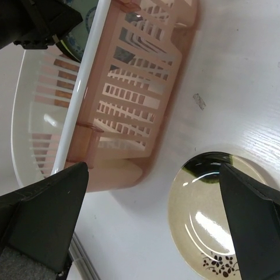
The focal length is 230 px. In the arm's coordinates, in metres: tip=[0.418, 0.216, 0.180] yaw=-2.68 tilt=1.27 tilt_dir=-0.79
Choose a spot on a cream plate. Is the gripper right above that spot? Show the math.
Cream plate: at (203, 221)
Where the gripper would land: (257, 181)
Error right in the picture ~ -0.075 m
Error up in the picture ~ -0.046 m
Picture right, in the arm's axes = (cos(yaw), sin(yaw)) = (cos(-2.68), sin(-2.68)) = (-0.895, -0.445)
Picture up, in the arm's axes = (-sin(yaw), cos(yaw)) = (0.445, -0.895)
Move = error right * picture right + error up * picture up = -0.075 * (-0.895, -0.445) + (-0.046) * (0.445, -0.895) = (0.047, 0.075) m
New position = tip + move = (0.418, 0.216) + (0.047, 0.075) = (0.465, 0.291) m
Distance to move = sqrt(0.047**2 + 0.075**2) = 0.089 m
Lined up (within 0.02 m)? 0.089 >= 0.02, so no
